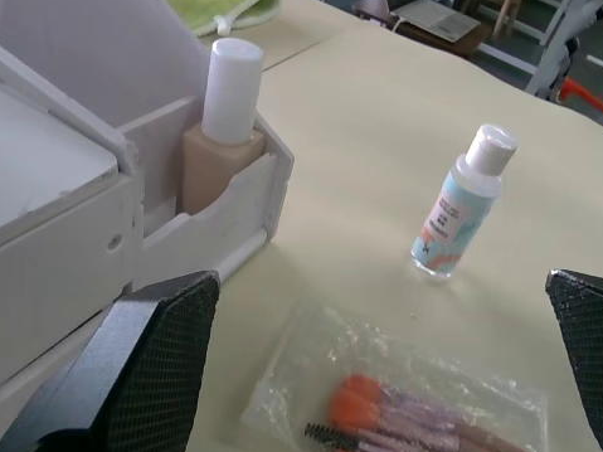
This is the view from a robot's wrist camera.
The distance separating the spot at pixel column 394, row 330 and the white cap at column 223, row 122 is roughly 0.147m.
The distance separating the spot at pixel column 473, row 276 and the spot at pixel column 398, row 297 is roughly 0.064m.
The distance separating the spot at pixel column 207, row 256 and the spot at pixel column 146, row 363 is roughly 0.184m.
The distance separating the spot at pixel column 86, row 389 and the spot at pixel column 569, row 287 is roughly 0.082m.
